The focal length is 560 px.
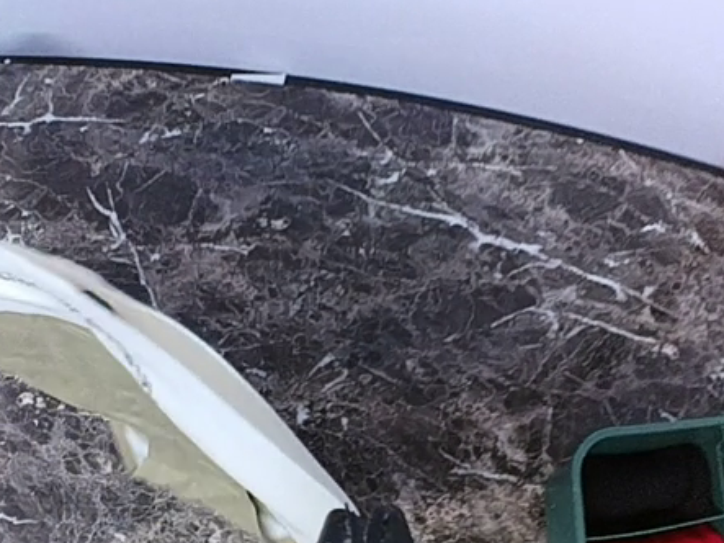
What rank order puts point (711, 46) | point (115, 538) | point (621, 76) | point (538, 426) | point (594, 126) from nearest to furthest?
point (115, 538) < point (538, 426) < point (711, 46) < point (621, 76) < point (594, 126)

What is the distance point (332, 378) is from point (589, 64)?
38.0cm

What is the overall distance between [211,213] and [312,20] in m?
0.220

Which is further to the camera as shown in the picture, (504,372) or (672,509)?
(504,372)

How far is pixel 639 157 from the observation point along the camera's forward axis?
523 millimetres

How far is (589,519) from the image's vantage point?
0.996 feet

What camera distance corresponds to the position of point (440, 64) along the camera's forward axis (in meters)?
0.533

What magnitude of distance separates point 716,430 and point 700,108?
350mm

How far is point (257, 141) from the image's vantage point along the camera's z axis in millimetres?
513

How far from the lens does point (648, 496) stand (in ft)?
1.009

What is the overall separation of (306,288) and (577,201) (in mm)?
261

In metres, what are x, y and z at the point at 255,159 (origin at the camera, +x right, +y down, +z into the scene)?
(-0.098, -0.103, 0.502)

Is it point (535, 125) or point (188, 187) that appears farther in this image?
point (535, 125)

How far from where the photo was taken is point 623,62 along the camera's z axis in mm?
477

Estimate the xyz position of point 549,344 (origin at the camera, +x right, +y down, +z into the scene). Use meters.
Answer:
(0.147, 0.057, 0.420)

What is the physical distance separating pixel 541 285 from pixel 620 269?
3.15 inches

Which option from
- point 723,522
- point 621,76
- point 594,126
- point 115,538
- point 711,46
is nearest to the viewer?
point 723,522

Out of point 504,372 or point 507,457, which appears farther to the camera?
point 504,372

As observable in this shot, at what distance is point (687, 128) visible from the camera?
521 mm

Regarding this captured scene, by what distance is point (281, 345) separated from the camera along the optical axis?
0.415 metres

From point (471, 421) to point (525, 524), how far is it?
3.34 inches

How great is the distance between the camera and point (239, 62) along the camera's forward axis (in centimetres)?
57.8

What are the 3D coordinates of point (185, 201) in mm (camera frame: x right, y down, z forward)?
(-157, -62, 478)
